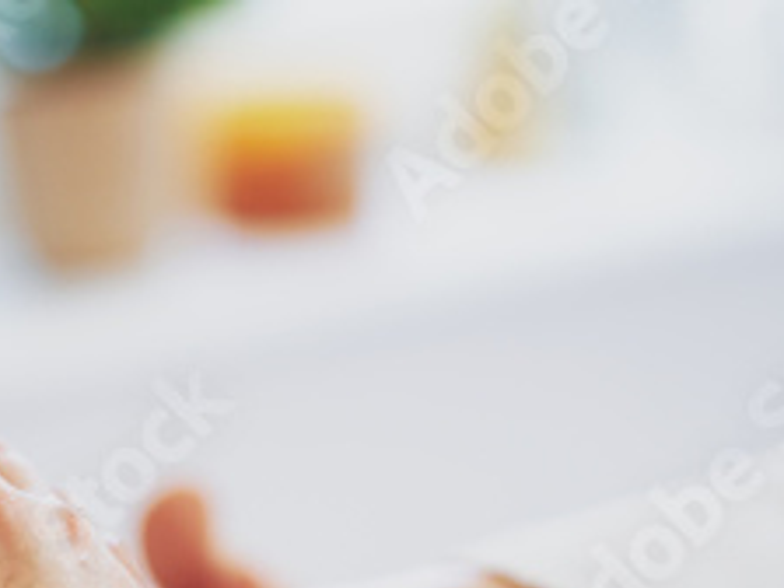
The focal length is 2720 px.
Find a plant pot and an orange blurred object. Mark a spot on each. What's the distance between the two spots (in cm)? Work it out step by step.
Plant pot: at (89, 159), depth: about 142.1 cm
Orange blurred object: at (288, 159), depth: about 151.0 cm
Offset across the image: about 11.2 cm
Depth offset = 151.0 - 142.1 = 8.9 cm
Total distance = sqrt(offset across the image^2 + depth offset^2) = sqrt(11.2^2 + 8.9^2) = 14.3 cm
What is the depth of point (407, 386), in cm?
154.6
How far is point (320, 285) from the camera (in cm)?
147.9
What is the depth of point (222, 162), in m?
1.544
